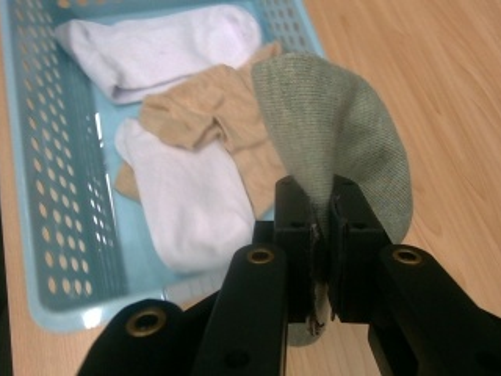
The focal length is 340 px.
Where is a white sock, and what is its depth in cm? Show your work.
Pixel: (138, 55)
Opposite edges: (78, 64), (261, 44)
Size in pixels = √((261 - 78)² + (64 - 44)²) = 184 px
True size ≈ 16.3 cm
Depth = focal length · true size / size in pixels = 340 · 16.3 / 184 = 30.1 cm
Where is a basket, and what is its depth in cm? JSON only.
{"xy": [94, 268], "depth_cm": 24.9}
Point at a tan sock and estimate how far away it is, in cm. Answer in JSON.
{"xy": [205, 112], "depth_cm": 29.8}
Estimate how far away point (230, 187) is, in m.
0.276
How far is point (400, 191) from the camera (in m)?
0.100
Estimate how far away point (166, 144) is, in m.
0.273
